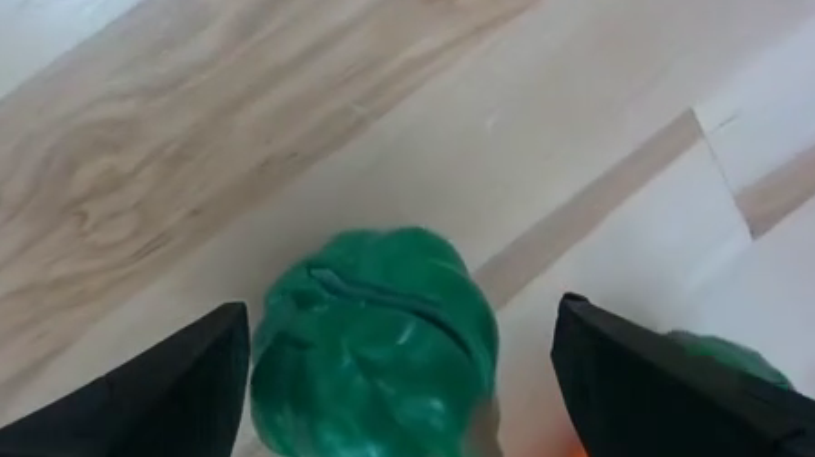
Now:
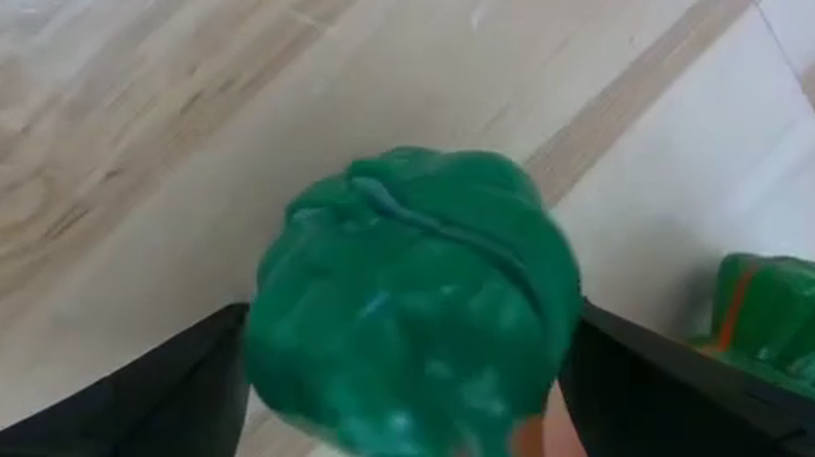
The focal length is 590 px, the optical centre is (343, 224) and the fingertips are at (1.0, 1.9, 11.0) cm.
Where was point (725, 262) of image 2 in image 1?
[669, 334]
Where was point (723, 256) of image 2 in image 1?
[668, 330]
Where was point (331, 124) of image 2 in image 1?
[368, 194]
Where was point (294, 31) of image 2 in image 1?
[351, 120]
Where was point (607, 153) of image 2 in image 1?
[580, 240]
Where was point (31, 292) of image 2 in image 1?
[116, 299]
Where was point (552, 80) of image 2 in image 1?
[542, 179]
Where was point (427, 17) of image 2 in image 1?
[452, 119]
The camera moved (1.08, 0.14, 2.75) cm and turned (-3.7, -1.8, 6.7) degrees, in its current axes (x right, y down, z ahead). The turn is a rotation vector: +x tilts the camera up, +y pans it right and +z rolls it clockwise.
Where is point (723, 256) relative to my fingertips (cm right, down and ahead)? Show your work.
Same point in image 1: (668, 330)
Lens distortion: small
Corrected for the turn = (668, 330) rotated by (3.7, 1.8, -6.7) degrees = (698, 253)
Disparity in x = 698 - 723 = -25 px
Pixels from centre = 698 - 343 = 355 px
Depth = (focal length * move right - pixels from centre * move ahead) / disparity = (590 * 1.08 - 355 * 2.75) / (-25) = (637.2 - 976.25) / (-25) = -339.05 / (-25) = 13.6 cm
Right of the camera ~ 8.9 cm
Down from the camera ~ 0.8 cm
From the fingertips = (right, down, depth) - fingertips = (8.9, 0.8, 13.6) - (1.0, 1.9, 11.0) = (7.9, -1.1, 2.6) cm
Between the fingers? no
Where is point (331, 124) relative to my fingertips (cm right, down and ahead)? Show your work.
Same point in image 1: (368, 194)
Lens distortion: small
Corrected for the turn = (368, 194) rotated by (3.7, 1.8, -6.7) degrees = (381, 152)
Disparity in x = 381 - 331 = 50 px
Pixels from centre = 381 - 343 = 38 px
Depth = (focal length * move right - pixels from centre * move ahead) / disparity = (590 * 1.08 - 38 * 2.75) / 50 = (637.2 - 104.5) / 50 = 532.7 / 50 = 10.7 cm
Right of the camera = (x - centre x) * depth / focal length = (331 - 343) * 10.7 / 590 = -0.2 cm
Down from the camera = (y - centre y) * depth / focal length = (124 - 224) * 10.7 / 590 = -1.8 cm
From the fingertips = (right, down, depth) - fingertips = (-0.2, -1.8, 10.7) - (1.0, 1.9, 11.0) = (-1.2, -3.7, -0.3) cm
Between the fingers? no
